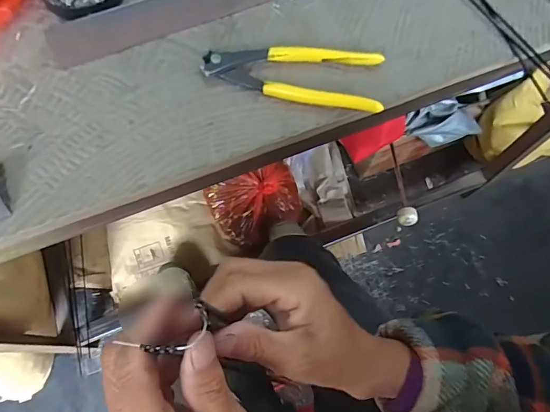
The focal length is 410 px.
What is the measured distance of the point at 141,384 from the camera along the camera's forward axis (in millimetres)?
177

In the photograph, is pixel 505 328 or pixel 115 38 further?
pixel 505 328

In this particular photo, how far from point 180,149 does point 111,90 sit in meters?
0.091

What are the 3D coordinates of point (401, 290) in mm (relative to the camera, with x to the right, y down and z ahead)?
(340, 228, 1122)

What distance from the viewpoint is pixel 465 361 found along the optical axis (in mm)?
274

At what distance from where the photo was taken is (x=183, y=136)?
0.351 meters

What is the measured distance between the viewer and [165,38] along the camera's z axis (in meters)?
0.389

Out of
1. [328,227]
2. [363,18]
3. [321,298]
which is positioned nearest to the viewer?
[321,298]

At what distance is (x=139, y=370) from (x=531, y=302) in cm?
121.5

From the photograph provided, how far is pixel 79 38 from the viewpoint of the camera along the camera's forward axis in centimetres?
37.0

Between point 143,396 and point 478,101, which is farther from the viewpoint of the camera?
point 478,101

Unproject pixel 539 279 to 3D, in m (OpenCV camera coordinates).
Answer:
(0.715, 0.198, 1.134)

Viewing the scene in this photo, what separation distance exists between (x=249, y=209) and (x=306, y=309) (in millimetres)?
790

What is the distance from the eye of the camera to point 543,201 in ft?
3.901

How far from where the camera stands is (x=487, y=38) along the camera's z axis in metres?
0.403

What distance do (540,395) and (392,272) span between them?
2.822 feet

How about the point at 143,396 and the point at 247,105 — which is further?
the point at 247,105

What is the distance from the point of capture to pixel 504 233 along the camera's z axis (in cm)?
117.5

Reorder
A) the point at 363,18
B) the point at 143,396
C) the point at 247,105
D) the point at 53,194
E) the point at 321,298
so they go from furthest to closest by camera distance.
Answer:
the point at 363,18 > the point at 247,105 > the point at 53,194 > the point at 321,298 > the point at 143,396

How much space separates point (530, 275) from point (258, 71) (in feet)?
3.572

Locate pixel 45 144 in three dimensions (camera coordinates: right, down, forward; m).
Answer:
(-0.197, -0.053, 0.346)

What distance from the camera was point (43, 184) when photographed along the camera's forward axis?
0.333m

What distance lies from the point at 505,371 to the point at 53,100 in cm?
41.4
